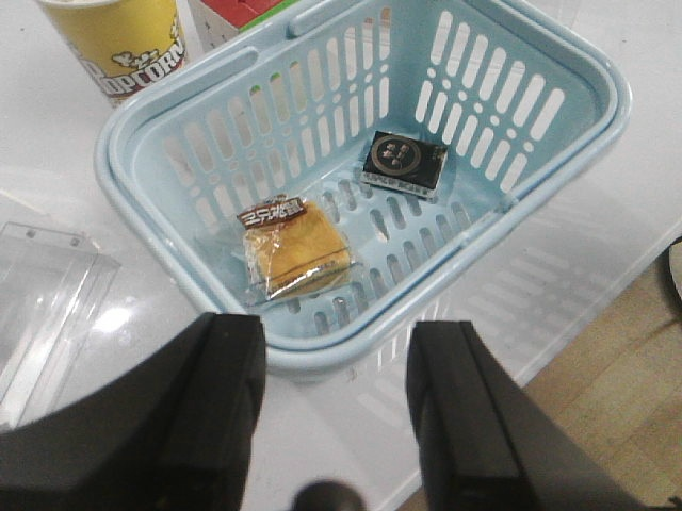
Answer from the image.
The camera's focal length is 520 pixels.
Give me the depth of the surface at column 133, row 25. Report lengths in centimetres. 43.9 centimetres
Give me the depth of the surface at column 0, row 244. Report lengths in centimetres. 50.5 centimetres
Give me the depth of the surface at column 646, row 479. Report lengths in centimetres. 110.3 centimetres
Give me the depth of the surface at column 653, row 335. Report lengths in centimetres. 125.2 centimetres
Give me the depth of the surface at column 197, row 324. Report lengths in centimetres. 10.8 centimetres
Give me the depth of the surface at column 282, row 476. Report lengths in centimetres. 40.6 centimetres
